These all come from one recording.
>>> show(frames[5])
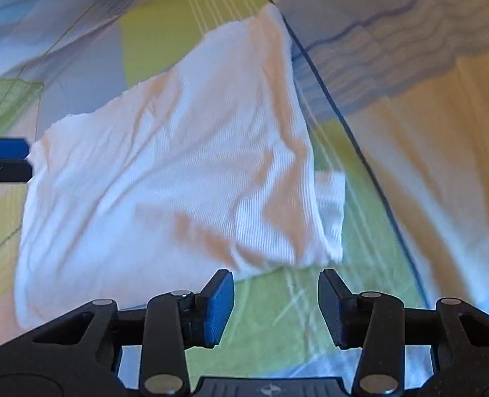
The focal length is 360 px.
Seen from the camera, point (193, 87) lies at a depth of 13 in.
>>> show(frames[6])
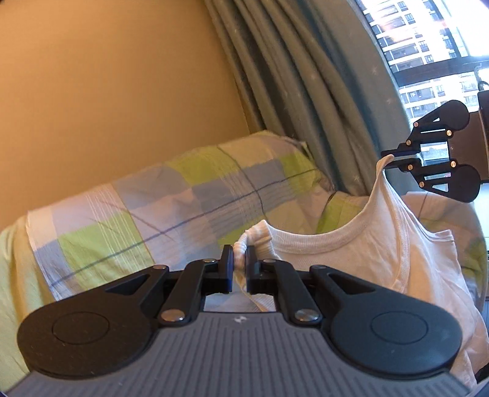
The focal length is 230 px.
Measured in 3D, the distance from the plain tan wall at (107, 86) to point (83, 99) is 4 in.
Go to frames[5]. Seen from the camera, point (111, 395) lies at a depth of 2 in.
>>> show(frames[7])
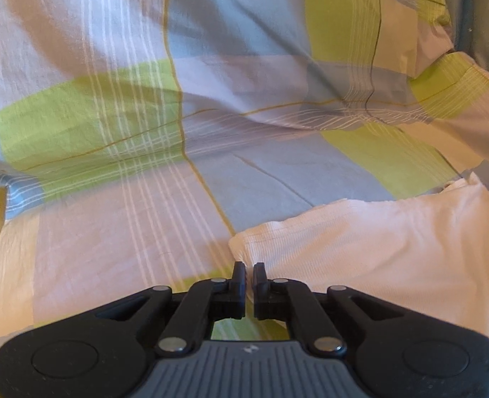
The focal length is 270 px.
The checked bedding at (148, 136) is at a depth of 9 in.
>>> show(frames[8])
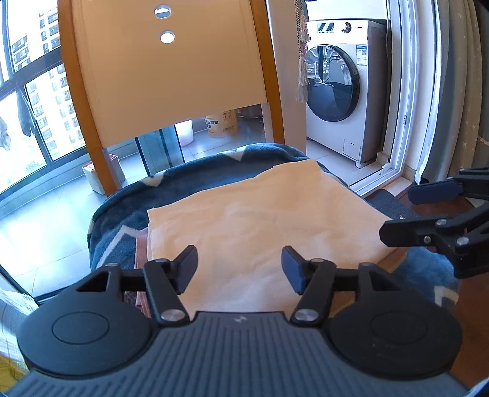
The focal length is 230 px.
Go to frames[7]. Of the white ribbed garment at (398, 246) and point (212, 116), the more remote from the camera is point (212, 116).
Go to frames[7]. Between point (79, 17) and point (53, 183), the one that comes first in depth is point (79, 17).
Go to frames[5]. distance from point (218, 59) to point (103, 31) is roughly 9 in
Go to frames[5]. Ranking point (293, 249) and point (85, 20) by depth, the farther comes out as point (85, 20).
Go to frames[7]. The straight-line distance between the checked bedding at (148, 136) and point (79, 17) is 5 in.
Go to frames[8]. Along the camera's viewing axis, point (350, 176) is 46 in out.
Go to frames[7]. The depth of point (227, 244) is 8 in.
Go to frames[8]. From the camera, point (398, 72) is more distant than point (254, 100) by 17 in.
